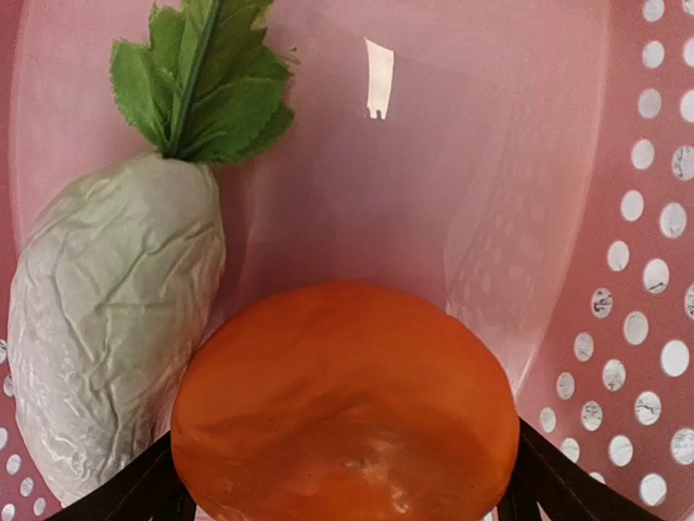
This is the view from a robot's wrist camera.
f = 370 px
[INFO] the point at (569,114) range from camera: 9.2 centimeters
[INFO] greater camera distance (the point at (324,432), the point at (433,229)): The point at (433,229)
[INFO] estimated depth of the point at (118,143): 9.2 centimeters
